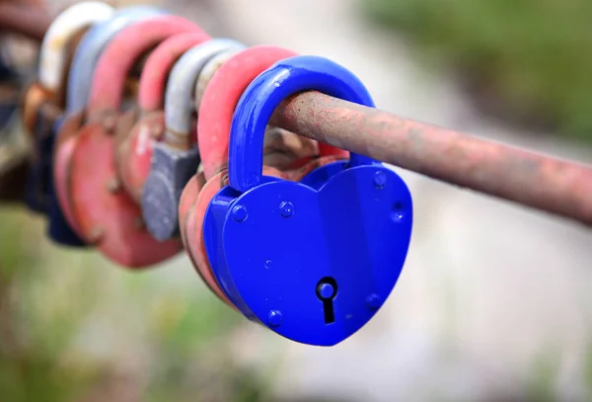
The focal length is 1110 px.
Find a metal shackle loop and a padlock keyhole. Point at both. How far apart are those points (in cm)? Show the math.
Metal shackle loop: at (271, 100), depth ≈ 45.7 cm
Padlock keyhole: at (328, 297), depth ≈ 49.1 cm
Difference across the image ≈ 8.8 cm
Depth difference = 49.1 - 45.7 = 3.4 cm
Distance = √(difference across the image² + depth difference²) = √(8.8² + 3.4²) = 9.4 cm
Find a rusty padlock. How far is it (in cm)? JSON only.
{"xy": [218, 147], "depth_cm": 49.5}
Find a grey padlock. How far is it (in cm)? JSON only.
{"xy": [177, 140], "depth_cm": 54.5}
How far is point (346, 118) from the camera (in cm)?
43.3
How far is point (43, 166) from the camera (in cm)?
67.5
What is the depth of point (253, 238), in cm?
46.7
